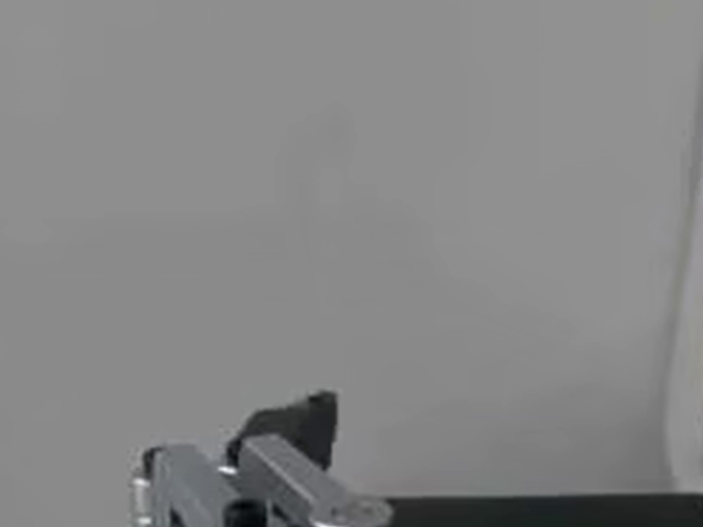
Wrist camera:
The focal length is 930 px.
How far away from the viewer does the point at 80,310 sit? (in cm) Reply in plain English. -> Somewhere near 73.2 cm.
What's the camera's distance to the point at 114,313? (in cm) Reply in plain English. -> Looks like 72.9 cm.
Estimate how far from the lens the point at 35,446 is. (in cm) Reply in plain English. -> The depth is 77.0 cm.
